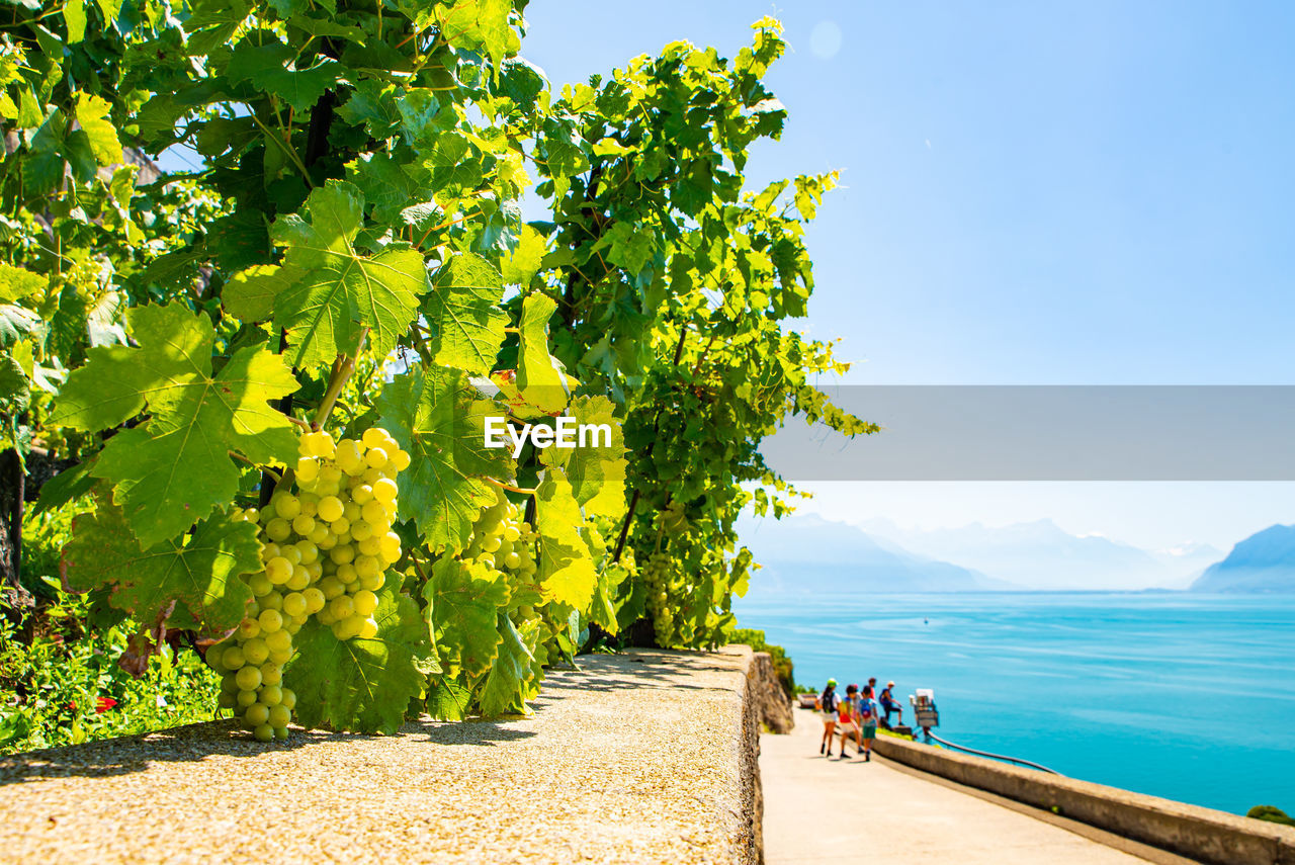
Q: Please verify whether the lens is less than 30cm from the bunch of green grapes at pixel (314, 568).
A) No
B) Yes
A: A
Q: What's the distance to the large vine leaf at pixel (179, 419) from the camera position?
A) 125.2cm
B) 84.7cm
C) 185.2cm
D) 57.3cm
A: D
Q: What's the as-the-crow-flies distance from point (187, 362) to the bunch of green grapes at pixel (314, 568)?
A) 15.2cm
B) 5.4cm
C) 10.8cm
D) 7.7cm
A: A
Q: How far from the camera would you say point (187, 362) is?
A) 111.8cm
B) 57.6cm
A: B
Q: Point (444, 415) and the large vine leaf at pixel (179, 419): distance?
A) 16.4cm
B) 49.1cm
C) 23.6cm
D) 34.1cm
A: A
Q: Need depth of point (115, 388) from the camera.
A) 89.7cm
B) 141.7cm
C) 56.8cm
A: C
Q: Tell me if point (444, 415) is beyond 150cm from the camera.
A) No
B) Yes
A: A
